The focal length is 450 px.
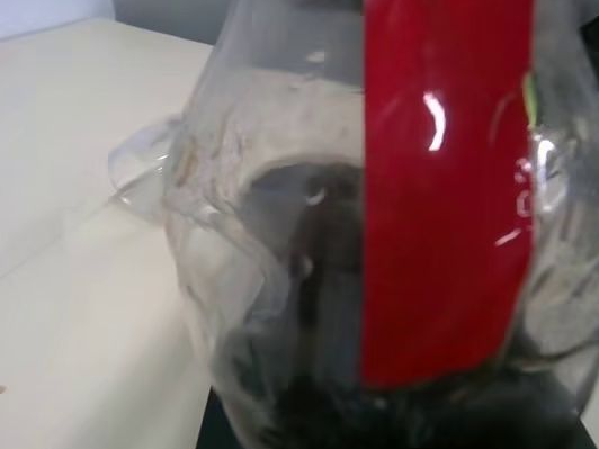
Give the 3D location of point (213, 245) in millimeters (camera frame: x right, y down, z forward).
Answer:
(-28, 7, 150)

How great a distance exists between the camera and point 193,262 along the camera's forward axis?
158 millimetres

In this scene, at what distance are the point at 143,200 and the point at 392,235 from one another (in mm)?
278

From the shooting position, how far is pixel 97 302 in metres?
0.284

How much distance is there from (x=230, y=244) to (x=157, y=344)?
0.488 ft

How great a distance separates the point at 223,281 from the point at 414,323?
62mm

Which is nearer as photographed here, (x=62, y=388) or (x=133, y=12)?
(x=62, y=388)

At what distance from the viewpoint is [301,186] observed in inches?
5.31

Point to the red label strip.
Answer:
[447,159]

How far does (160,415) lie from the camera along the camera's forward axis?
0.230 metres

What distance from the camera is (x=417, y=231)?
117mm

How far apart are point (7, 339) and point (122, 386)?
2.97 inches

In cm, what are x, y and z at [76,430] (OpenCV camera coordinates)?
(-10.8, 10.0, 22.1)

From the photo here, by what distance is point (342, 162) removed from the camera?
133mm

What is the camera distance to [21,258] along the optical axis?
308 mm

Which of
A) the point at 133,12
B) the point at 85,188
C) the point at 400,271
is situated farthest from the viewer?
the point at 133,12

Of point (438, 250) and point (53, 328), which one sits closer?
point (438, 250)

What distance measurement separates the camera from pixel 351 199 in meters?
0.124
